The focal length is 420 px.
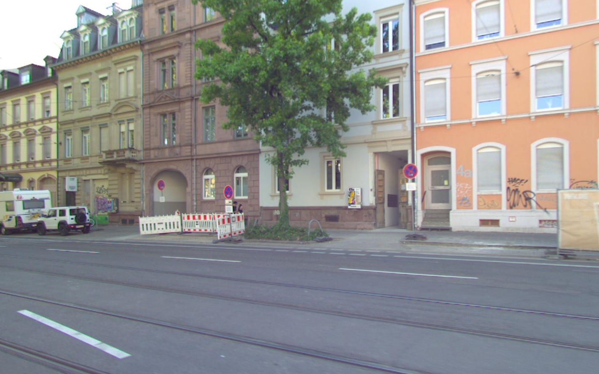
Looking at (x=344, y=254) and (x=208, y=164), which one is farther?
(x=208, y=164)

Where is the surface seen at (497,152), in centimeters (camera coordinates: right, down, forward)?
(876, -149, 1863)

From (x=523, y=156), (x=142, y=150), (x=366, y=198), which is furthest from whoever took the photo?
(x=142, y=150)

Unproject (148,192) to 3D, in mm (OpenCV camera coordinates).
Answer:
(-10620, 376, 29405)

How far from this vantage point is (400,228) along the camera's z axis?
21177mm

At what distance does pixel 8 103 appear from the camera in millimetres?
39508

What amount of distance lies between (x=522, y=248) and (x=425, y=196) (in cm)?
670

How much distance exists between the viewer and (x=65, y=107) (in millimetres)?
35045

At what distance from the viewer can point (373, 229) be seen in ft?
69.2

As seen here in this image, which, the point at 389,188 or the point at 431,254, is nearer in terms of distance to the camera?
the point at 431,254

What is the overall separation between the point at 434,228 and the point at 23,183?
1436 inches

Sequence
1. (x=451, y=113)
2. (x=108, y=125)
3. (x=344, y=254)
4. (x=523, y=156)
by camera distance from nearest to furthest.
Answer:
(x=344, y=254) < (x=523, y=156) < (x=451, y=113) < (x=108, y=125)

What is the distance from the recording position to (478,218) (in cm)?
1870

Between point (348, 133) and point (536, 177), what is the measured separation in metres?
8.87

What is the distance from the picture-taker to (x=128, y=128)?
30706mm

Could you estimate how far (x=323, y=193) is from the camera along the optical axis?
74.0ft

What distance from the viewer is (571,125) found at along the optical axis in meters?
17.2

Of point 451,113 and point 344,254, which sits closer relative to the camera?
point 344,254

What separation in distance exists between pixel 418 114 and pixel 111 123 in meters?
22.9

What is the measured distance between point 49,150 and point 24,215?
11009 millimetres

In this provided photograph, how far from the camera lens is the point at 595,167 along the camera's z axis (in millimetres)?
16677

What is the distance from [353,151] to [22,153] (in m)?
32.3

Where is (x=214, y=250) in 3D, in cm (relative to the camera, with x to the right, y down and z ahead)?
(-311, 226, 1519)
